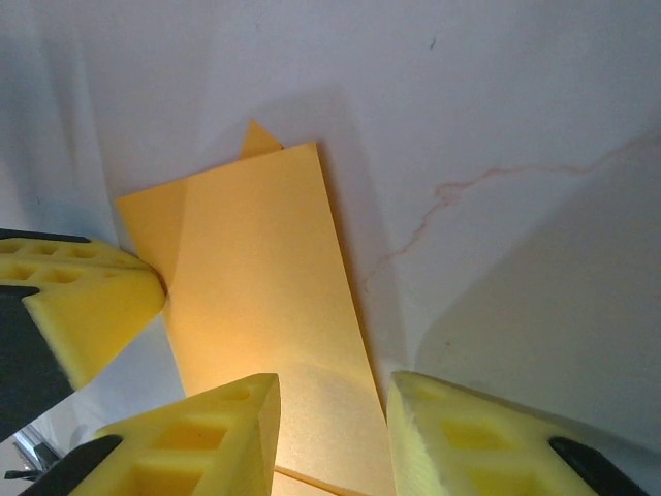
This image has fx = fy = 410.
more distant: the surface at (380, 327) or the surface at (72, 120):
The surface at (72, 120).
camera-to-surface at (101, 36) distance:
12.0 cm.
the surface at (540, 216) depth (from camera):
6.3 cm.
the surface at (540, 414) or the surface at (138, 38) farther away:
The surface at (138, 38).
